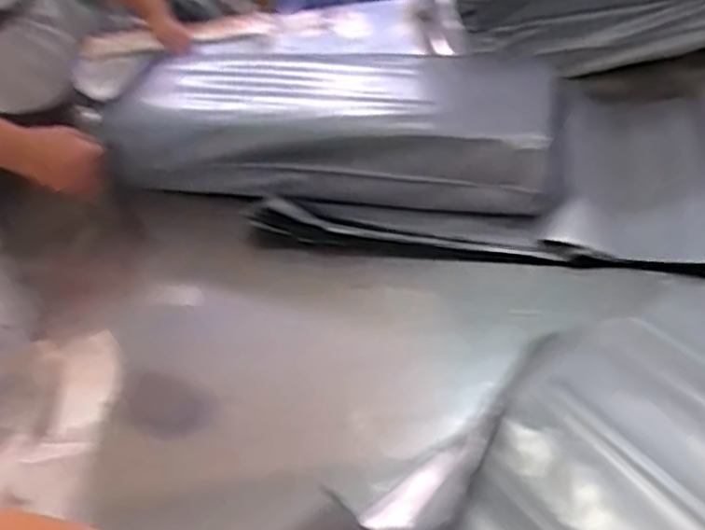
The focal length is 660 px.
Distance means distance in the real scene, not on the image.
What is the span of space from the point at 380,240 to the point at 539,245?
7.51 inches

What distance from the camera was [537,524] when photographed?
20.42 inches

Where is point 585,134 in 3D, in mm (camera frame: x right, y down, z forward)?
(328, -183, 936)

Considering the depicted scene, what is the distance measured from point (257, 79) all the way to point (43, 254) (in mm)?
370

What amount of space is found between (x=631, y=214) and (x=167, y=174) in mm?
557

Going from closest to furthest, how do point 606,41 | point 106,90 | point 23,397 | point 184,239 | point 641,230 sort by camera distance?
point 23,397
point 641,230
point 184,239
point 106,90
point 606,41

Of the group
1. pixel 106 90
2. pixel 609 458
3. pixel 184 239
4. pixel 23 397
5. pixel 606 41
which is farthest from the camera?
pixel 606 41

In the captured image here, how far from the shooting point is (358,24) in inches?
61.80

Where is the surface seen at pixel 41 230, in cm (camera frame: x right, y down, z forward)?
(-39.5, -4.3, 84.2)

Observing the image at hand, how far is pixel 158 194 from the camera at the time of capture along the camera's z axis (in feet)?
2.65

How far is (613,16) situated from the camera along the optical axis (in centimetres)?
116.5

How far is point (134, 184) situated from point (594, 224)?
0.55 meters

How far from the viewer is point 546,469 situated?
1.769 feet

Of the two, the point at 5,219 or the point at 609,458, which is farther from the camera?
the point at 5,219

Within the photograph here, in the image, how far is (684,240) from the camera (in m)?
0.79

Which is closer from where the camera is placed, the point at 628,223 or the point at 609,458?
the point at 609,458

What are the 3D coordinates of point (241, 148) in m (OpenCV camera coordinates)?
(-0.137, -0.144, 0.822)

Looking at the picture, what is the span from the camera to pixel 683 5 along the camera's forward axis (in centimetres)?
118.1

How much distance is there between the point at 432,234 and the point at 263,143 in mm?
240

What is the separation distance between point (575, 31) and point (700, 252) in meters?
0.53

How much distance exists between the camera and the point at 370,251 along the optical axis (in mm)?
813

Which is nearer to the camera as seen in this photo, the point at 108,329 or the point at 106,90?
the point at 108,329

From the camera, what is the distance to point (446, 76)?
3.412ft
